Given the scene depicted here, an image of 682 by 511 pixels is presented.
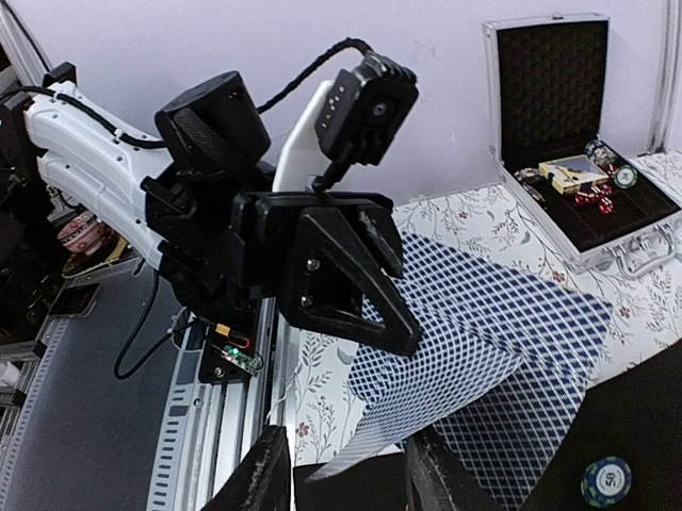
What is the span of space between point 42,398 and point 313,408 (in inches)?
19.95

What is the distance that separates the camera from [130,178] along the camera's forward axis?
267 mm

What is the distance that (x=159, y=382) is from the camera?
41.4 centimetres

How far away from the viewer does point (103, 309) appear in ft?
1.842

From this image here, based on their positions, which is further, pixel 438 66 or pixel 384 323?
pixel 438 66

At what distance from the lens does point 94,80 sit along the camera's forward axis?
42.7 centimetres

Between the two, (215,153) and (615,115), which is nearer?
(215,153)

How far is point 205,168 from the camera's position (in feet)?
0.721

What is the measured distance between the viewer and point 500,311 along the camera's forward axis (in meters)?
0.110

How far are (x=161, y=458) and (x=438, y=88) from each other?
60.0 cm

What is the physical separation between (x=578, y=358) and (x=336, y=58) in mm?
466

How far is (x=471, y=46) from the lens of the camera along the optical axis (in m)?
0.424

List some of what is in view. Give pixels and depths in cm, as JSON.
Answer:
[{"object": "curled top card", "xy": [469, 351], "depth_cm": 12.1}]

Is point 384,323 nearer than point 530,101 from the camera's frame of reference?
Yes

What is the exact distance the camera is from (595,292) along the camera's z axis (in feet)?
1.112

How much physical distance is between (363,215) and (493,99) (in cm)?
36.0

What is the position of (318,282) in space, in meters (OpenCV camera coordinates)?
(-0.012, 0.014, 0.180)

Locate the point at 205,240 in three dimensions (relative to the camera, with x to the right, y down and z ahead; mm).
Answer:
(-109, -11, 272)
